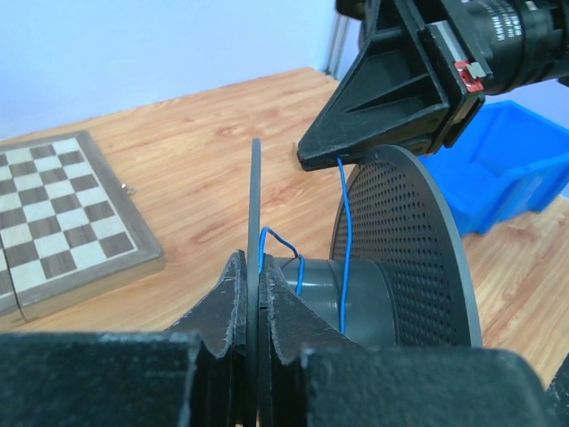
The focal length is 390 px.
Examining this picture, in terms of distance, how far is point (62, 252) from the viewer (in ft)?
1.264

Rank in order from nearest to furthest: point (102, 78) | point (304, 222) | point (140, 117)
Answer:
point (304, 222) → point (102, 78) → point (140, 117)

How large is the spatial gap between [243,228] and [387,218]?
13.01 inches

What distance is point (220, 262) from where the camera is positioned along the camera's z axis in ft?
1.453

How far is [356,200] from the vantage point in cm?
22.0

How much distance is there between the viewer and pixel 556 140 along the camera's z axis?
0.593 meters

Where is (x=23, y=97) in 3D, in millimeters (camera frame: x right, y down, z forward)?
(-391, -174, 546)

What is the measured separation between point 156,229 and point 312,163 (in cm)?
30.6

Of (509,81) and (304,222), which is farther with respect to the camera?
(304,222)

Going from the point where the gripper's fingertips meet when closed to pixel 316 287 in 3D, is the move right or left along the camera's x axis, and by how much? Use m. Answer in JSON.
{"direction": "right", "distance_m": 0.026}

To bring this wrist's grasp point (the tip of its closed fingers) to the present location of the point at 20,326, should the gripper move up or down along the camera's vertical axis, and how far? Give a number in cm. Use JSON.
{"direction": "down", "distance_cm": 8.8}

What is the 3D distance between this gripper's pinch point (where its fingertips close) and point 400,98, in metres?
0.133

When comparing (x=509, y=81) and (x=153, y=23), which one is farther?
(x=153, y=23)

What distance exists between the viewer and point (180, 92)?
0.736m

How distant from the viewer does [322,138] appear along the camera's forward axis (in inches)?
8.50

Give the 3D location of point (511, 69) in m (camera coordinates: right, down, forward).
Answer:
(0.130, -0.082, 0.229)

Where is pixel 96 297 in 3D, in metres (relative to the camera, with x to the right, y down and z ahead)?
(-0.194, 0.086, 0.381)

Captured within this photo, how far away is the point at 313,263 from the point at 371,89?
109 mm

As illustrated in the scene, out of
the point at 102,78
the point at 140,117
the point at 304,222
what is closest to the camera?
the point at 304,222

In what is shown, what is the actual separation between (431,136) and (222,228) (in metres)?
0.310

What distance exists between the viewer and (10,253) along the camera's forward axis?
37.3cm

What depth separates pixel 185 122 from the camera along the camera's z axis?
2.188 feet

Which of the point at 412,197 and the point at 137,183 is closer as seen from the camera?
the point at 412,197

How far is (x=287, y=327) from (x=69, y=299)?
35.7cm

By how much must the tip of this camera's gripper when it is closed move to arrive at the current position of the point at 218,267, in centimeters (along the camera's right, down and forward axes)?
(-6.4, 4.3, 28.7)

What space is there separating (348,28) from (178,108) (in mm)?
476

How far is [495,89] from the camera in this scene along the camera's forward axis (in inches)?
9.36
